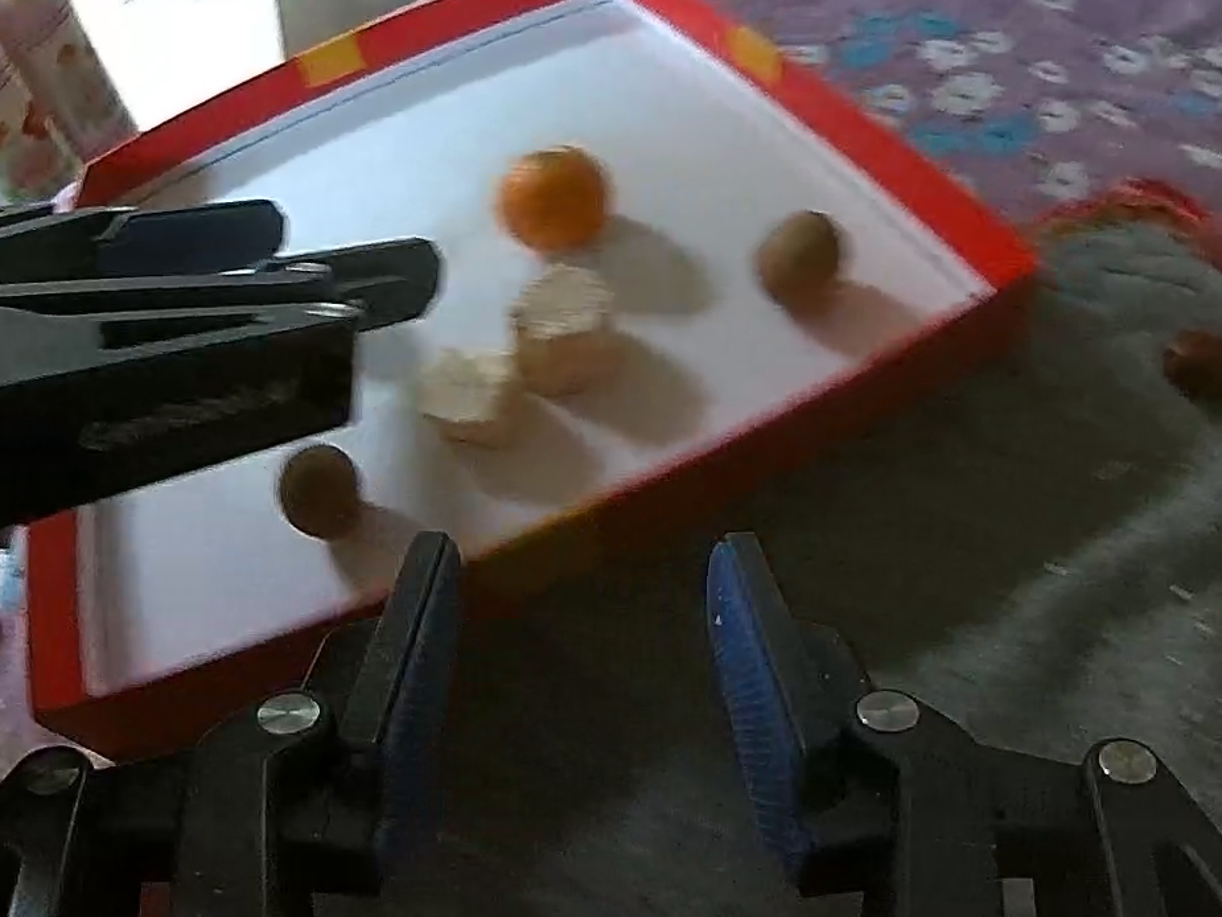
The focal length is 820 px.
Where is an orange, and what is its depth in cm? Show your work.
Location: (552, 197)
Edges: (497, 200), (607, 200)
Apparent size = 607 - 497 = 110 px
Actual size ~ 3.1 cm
Distance = focal length * actual size / apparent size = 820 * 3.1 / 110 = 23.1 cm
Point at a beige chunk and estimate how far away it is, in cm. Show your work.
Location: (567, 346)
Edges: (556, 266), (574, 391)
Apparent size = sqrt((574 - 556)**2 + (391 - 266)**2) = 126 px
Actual size ~ 3.2 cm
Distance = focal length * actual size / apparent size = 820 * 3.2 / 126 = 20.8 cm
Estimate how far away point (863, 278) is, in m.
0.215
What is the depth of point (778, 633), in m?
0.089
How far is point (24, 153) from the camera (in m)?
0.497
